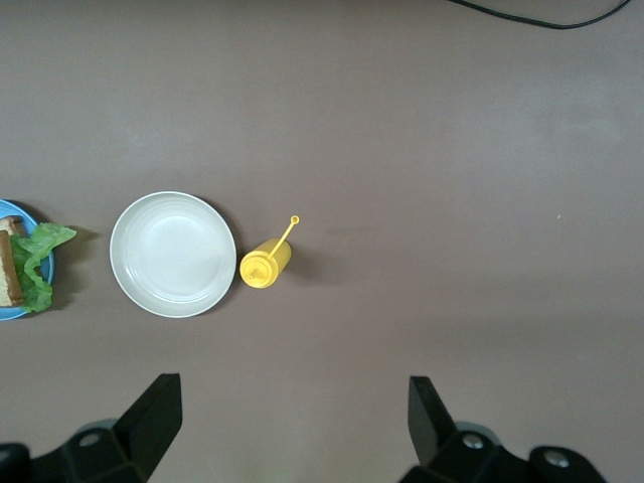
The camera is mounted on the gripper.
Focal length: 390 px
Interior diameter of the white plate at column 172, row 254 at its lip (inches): 7.3
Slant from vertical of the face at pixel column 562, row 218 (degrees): 90
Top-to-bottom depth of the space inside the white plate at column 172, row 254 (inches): 0.7
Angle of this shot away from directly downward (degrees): 8
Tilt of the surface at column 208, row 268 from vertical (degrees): 85
